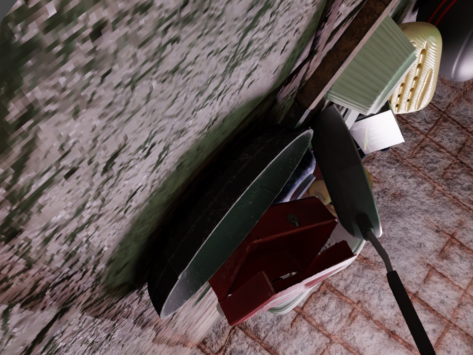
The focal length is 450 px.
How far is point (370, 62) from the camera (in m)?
0.482
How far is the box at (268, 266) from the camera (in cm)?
59.0
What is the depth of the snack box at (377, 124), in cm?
82.2
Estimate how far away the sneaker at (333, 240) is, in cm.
83.4
